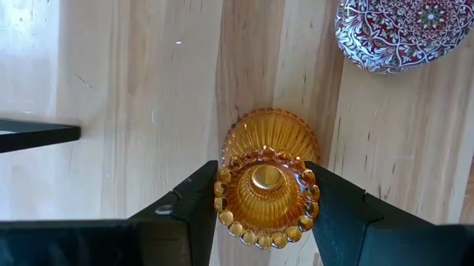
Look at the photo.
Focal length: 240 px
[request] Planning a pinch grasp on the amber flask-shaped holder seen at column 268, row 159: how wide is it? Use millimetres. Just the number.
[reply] 36
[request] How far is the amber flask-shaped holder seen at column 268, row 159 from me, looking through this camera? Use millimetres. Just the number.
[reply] 91
